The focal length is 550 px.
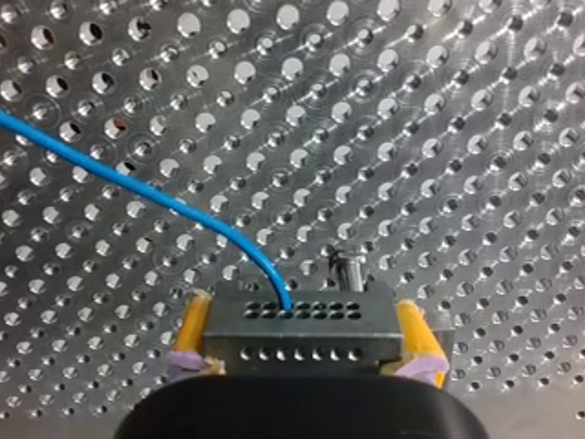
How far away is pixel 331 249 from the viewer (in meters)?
0.27

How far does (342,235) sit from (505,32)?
11.3 centimetres

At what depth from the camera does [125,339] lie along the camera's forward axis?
0.988ft

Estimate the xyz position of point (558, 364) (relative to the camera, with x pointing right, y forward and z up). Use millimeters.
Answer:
(153, 315, -84)

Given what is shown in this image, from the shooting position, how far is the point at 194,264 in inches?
10.84

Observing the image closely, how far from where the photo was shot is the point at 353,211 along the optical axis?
10.39 inches

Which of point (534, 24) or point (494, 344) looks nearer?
point (534, 24)

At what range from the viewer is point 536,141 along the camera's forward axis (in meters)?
0.25

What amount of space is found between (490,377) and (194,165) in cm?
20.8

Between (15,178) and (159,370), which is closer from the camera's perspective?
(15,178)

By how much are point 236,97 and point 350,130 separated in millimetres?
52

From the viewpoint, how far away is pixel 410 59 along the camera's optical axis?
231mm

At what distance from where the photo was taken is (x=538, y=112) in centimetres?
24.3

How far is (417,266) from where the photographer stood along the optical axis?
0.907 ft

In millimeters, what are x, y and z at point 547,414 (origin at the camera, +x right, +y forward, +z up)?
(156, 333, -119)

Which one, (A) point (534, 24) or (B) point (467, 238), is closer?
(A) point (534, 24)

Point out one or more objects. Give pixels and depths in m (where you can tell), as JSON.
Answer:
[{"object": "pin", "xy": [350, 269], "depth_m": 0.265}, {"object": "connector", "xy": [300, 324]}, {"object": "cable", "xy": [116, 178]}]

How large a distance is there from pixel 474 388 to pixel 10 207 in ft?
0.88
